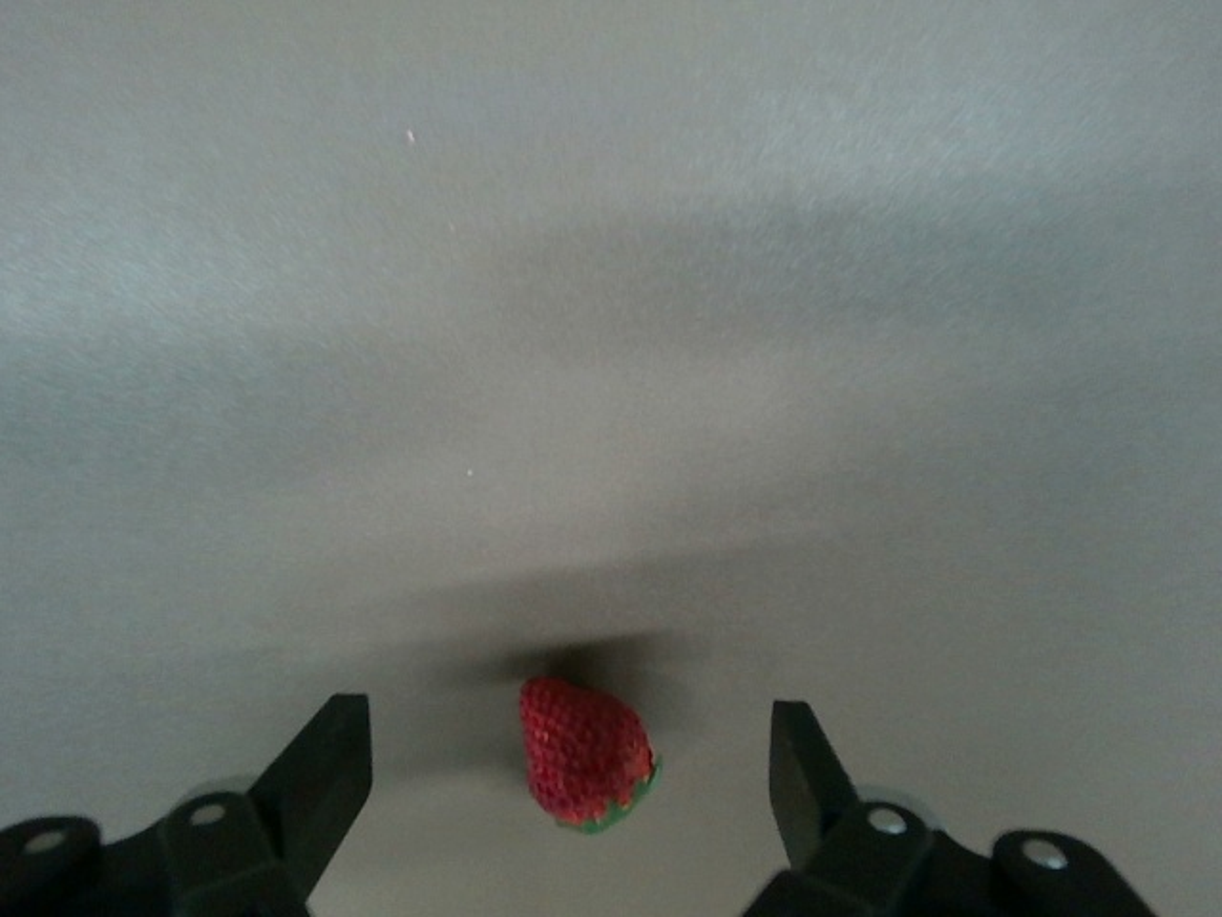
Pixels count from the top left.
<question>Exceeds 0.013 metres in width: the small red strawberry? (yes/no)</question>
<answer>yes</answer>
<question>How far does the small red strawberry lie from the point of view of this shot in m? Just the number.</question>
<answer>0.171</answer>
